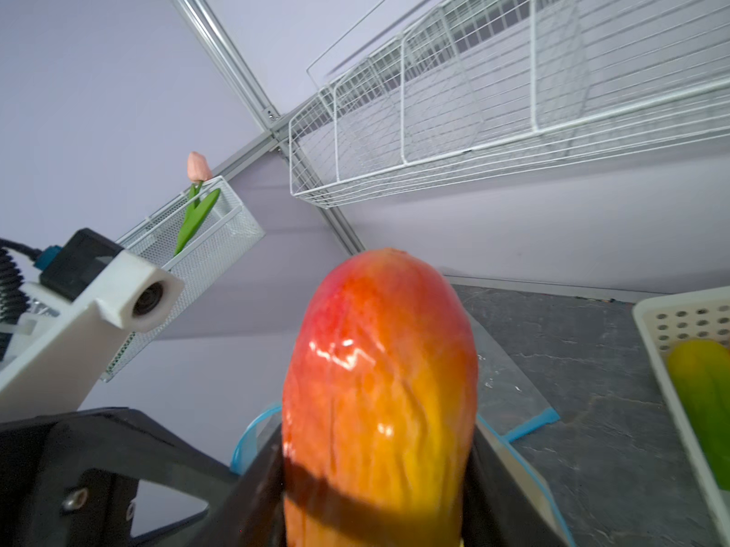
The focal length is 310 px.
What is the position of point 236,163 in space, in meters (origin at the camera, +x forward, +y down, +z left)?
(0.613, -0.205, 0.256)

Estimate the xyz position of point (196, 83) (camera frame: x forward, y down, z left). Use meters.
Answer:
(0.589, -0.342, 0.323)

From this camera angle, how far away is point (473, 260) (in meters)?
0.588

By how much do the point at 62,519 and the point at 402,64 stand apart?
1.397ft

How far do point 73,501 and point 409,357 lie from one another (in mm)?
125

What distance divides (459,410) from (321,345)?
34 mm

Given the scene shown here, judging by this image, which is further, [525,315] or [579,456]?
[525,315]

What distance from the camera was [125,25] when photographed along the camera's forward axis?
0.520 metres

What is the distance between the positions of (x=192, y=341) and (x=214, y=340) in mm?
39

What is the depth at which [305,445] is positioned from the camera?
72 millimetres

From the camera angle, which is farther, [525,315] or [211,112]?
[211,112]

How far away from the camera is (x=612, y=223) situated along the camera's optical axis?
0.381 m

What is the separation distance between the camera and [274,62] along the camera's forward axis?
1.831ft

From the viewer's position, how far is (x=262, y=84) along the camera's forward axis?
0.622 metres

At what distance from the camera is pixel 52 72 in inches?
18.40

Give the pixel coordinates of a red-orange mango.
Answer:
(382, 369)

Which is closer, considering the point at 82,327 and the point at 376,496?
the point at 376,496

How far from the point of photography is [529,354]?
1.368 ft
